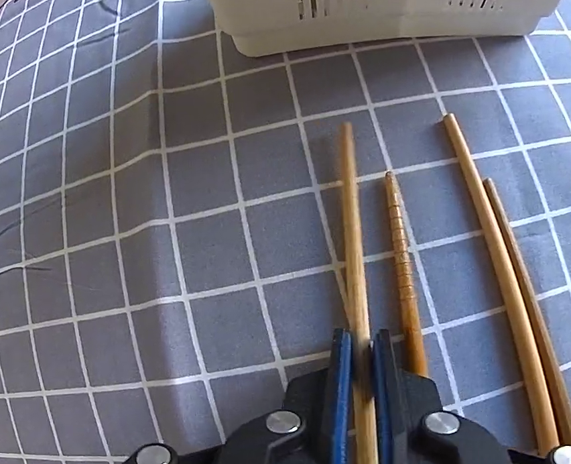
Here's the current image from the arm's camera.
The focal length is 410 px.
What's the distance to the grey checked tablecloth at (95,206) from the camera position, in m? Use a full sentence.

Relative to the camera, the grey checked tablecloth at (95,206) sits at a depth of 0.154 m.

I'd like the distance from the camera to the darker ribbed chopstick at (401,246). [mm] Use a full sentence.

The darker ribbed chopstick at (401,246) has a depth from the camera of 130 mm.

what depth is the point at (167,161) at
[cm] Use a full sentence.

The point at (167,161) is at a depth of 15.3 cm.

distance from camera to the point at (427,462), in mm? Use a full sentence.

The estimated depth of the point at (427,462) from the camera is 68 mm.

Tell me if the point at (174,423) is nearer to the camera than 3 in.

No

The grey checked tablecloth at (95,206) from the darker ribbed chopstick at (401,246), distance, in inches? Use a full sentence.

The vector from the grey checked tablecloth at (95,206) to the darker ribbed chopstick at (401,246) has a length of 4.7 in.

